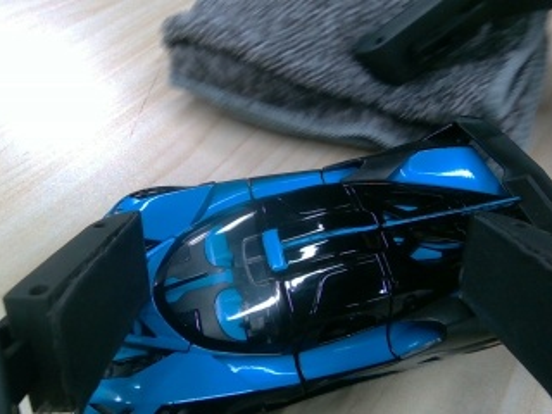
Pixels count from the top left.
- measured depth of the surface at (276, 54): 13.8 cm
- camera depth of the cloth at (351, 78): 13.9 cm
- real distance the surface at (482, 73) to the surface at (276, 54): 7.4 cm
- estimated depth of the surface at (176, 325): 9.3 cm
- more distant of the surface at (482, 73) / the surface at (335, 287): the surface at (482, 73)
